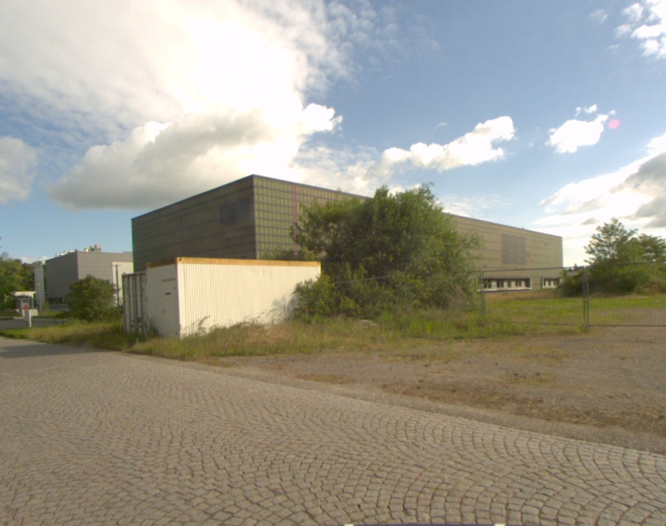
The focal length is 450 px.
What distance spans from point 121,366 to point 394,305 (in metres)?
10.7

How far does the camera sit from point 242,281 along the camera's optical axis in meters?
15.8

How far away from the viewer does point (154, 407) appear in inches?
266

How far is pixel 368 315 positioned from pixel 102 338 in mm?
10185

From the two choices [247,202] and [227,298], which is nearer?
[227,298]

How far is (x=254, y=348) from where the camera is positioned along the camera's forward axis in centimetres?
1206

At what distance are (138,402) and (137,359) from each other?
228 inches

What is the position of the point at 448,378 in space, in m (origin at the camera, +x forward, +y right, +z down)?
(7.80, 2.08, 2.09)

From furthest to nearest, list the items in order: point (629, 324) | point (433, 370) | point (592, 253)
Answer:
point (592, 253)
point (629, 324)
point (433, 370)

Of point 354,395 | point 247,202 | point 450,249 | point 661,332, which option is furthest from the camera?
point 247,202

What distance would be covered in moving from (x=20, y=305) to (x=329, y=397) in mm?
67874

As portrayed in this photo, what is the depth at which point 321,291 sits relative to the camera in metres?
17.5

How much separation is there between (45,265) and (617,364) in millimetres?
87862

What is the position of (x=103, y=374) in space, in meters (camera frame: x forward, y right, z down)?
(10.20, -5.22, 2.55)

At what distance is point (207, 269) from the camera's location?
14.9m

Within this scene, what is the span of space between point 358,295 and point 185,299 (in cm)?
707

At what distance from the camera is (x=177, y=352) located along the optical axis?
1204 cm

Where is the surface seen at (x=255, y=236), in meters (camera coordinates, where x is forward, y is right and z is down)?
(33.73, -5.73, -1.87)

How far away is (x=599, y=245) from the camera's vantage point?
150 ft

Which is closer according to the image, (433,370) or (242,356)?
(433,370)

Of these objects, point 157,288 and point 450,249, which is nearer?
point 157,288

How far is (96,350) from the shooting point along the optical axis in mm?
15074

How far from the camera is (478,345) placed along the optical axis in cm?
1184
